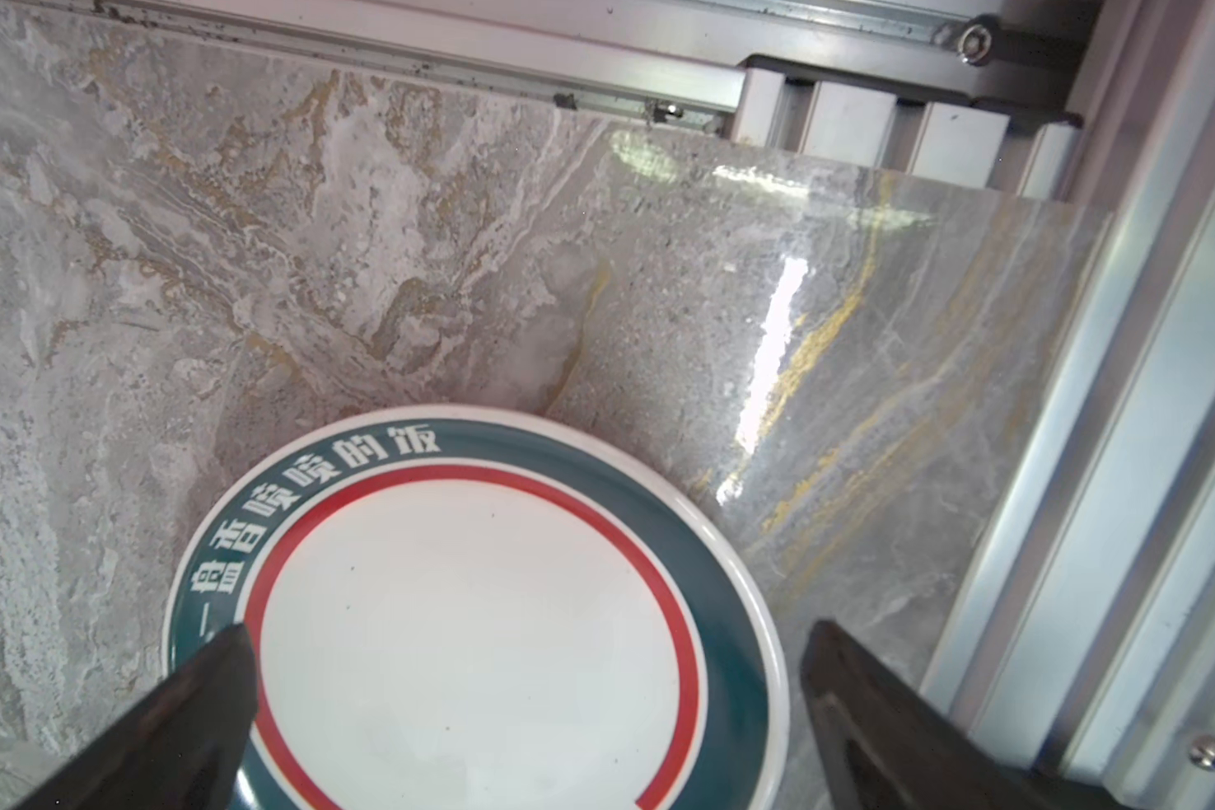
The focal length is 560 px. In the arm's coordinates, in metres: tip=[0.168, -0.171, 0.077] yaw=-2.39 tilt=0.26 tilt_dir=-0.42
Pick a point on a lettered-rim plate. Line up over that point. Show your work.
Lettered-rim plate: at (474, 627)
Spot straight below the gripper: (541, 485)
Offset right in the picture ≈ -0.022 m
Offset up in the picture ≈ -0.052 m
Picture right, in the arm's axes = (cos(yaw), sin(yaw)) = (cos(-2.39), sin(-2.39)) = (-0.731, -0.683)
Picture up, in the arm's axes = (-sin(yaw), cos(yaw)) = (0.683, -0.731)
Move = offset right × picture right + offset up × picture up = -0.022 × (-0.731, -0.683) + (-0.052) × (0.683, -0.731) = (-0.019, 0.053) m
Goal = tip + move = (0.168, -0.171) + (-0.019, 0.053) = (0.149, -0.118) m
Length of the move = √((-0.019)² + 0.053²) = 0.056 m
Lined up already (within 0.02 m)? 0.056 ≥ 0.02, so no
